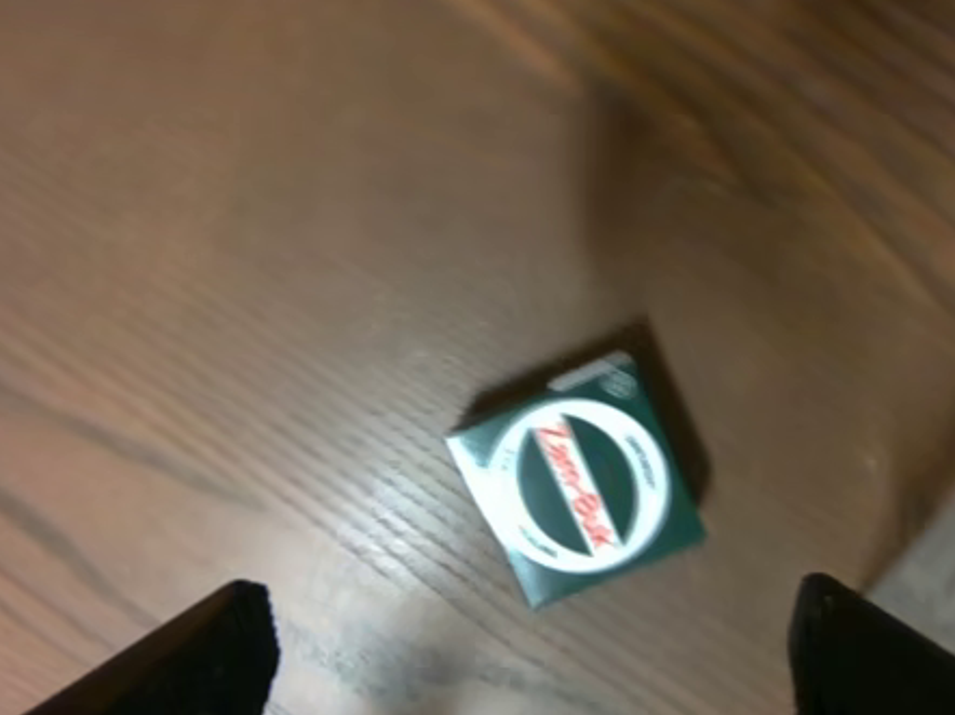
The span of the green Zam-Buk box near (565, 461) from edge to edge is 6.1 cm.
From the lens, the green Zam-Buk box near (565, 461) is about 21.9 cm away.
